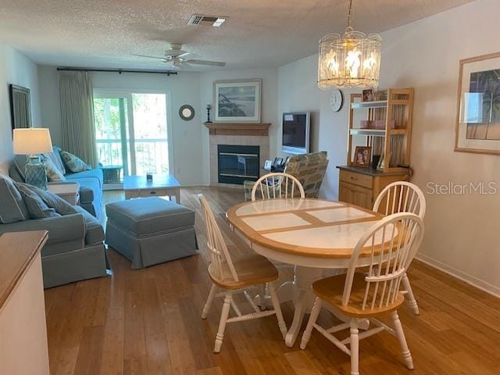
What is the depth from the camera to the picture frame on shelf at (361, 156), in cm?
427.7
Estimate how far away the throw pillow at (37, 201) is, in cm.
310.9
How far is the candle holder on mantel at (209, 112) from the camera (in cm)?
794.5
